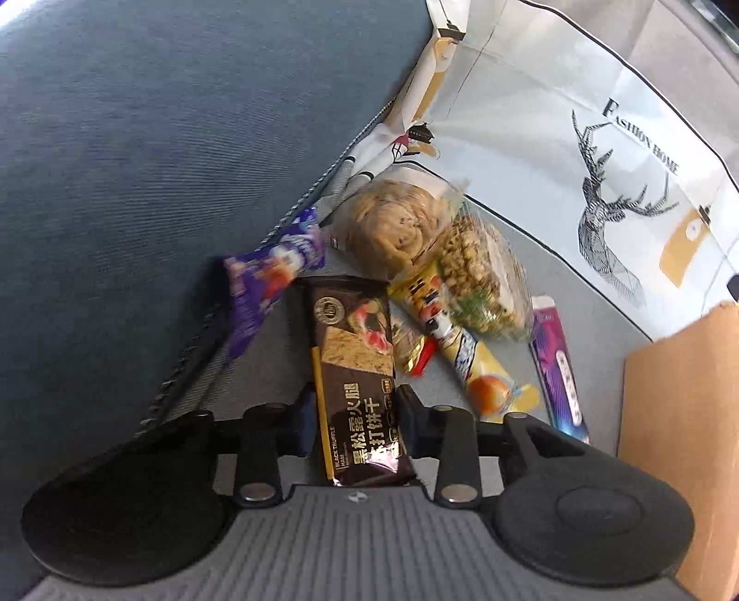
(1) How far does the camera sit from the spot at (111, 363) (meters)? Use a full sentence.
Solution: From the viewpoint of this photo, the spot at (111, 363) is 0.078 metres away.
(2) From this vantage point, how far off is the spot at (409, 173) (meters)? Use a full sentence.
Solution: The depth of the spot at (409, 173) is 0.192 metres.
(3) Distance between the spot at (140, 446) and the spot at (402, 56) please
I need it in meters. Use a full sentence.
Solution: The distance from the spot at (140, 446) to the spot at (402, 56) is 0.279 metres.
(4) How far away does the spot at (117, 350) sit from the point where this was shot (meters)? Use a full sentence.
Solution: From the viewpoint of this photo, the spot at (117, 350) is 0.080 metres away.
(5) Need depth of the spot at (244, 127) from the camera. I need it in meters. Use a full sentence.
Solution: In this image, the depth of the spot at (244, 127) is roughly 0.098 metres.
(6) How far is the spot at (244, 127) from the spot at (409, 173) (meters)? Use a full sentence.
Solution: Taking depth into account, the spot at (244, 127) and the spot at (409, 173) are 0.117 metres apart.
